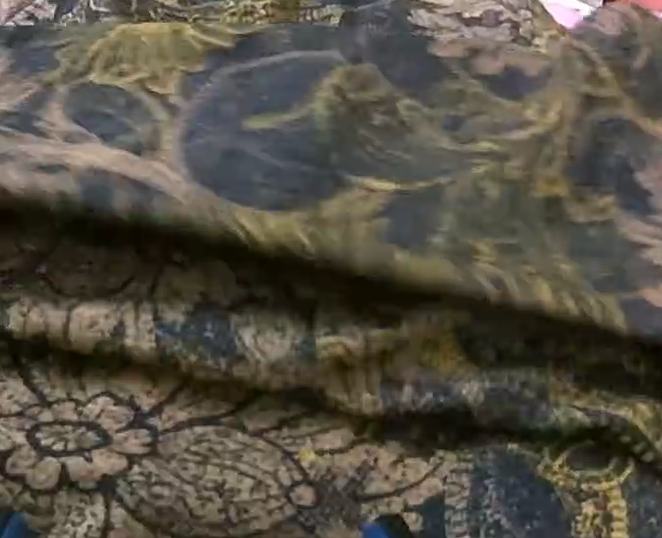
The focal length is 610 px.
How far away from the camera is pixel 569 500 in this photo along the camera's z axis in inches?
4.72

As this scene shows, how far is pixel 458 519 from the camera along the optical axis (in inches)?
4.55

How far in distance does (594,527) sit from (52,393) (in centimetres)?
12.4

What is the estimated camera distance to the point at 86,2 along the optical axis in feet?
0.771

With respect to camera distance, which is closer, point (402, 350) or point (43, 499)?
point (43, 499)

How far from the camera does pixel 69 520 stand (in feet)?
0.316

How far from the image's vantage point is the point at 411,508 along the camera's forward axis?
11.7cm

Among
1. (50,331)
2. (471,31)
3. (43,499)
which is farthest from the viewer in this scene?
(471,31)

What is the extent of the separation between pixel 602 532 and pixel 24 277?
5.89 inches

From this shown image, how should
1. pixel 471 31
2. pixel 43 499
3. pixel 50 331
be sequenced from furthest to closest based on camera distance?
pixel 471 31, pixel 50 331, pixel 43 499

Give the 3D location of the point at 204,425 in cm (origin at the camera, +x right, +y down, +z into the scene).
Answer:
(-2.6, 3.3, 12.1)

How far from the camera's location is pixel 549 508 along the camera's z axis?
11.8 cm

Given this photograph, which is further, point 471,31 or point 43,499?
point 471,31

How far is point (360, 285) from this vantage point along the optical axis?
14.6cm

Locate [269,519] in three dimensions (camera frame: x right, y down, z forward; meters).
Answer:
(-0.011, 0.048, 0.109)

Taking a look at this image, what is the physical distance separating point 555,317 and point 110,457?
108 millimetres

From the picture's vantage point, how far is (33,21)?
0.242 m

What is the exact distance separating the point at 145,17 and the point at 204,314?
0.159 m

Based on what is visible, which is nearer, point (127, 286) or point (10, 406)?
point (10, 406)

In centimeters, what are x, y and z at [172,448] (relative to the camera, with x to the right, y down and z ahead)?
(-3.2, 3.6, 11.5)

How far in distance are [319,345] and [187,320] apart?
30mm

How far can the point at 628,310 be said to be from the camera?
13.9cm

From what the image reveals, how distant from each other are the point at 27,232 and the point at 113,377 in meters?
0.053
